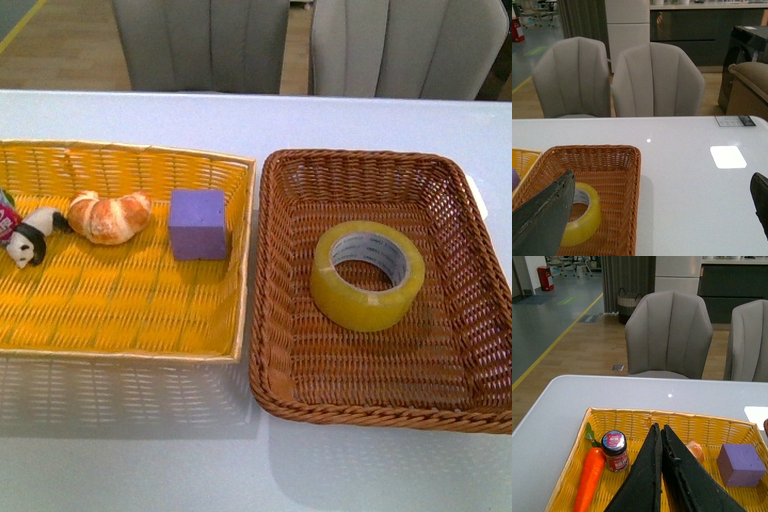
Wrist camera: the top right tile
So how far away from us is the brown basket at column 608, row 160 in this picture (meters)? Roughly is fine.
I'd estimate 0.54 m.
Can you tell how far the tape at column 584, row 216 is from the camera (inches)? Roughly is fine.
The depth is 15 in.
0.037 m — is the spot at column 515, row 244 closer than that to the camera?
nope
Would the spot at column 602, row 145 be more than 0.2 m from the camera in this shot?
yep
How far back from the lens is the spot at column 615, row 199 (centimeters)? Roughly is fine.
Close to 48 cm.
